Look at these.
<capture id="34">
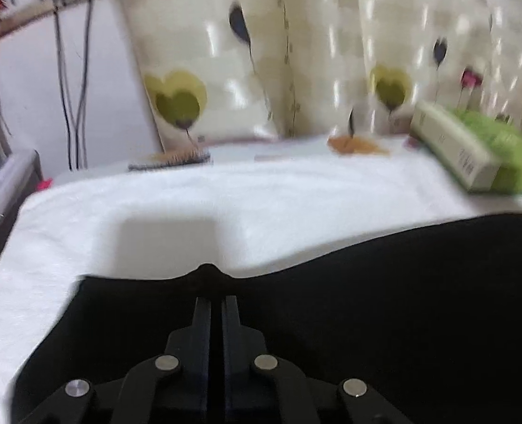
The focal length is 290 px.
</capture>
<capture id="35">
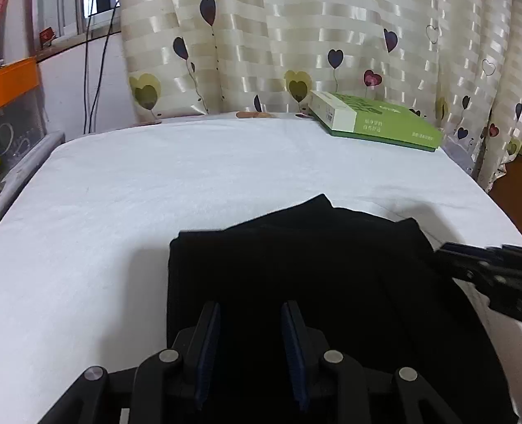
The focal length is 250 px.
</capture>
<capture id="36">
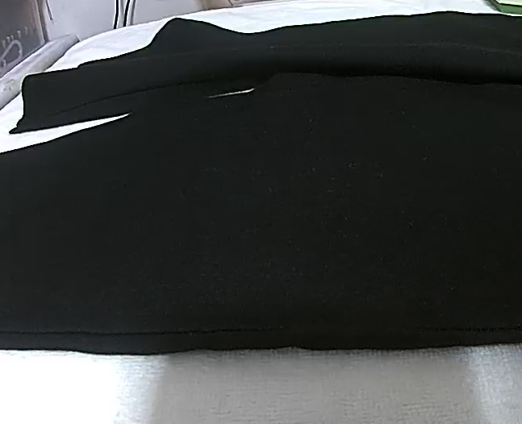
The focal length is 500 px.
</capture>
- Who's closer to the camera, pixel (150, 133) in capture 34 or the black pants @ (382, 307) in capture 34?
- the black pants @ (382, 307) in capture 34
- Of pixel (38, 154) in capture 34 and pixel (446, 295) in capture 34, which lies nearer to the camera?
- pixel (446, 295) in capture 34
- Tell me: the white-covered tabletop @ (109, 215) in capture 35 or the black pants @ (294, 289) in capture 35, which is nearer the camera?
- the black pants
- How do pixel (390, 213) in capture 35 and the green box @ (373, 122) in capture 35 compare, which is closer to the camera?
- pixel (390, 213) in capture 35
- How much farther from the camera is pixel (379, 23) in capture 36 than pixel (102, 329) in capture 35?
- 9.5 inches
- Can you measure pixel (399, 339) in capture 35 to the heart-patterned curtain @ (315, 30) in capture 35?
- approx. 21.2 inches
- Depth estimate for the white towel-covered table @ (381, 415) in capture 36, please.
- approx. 4.7 inches
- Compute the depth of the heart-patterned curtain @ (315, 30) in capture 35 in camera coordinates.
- approx. 16.3 inches
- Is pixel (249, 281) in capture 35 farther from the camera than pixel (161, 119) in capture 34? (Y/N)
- N
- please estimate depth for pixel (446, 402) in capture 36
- approx. 4.7 inches
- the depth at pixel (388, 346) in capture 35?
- approx. 4.7 inches
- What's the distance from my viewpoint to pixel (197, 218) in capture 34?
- approx. 8.7 inches
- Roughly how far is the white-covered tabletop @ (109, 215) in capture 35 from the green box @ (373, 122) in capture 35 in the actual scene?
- approx. 15.4 inches
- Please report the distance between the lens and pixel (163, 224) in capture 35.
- approx. 8.0 inches
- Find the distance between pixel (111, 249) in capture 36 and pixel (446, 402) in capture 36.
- approx. 5.4 inches
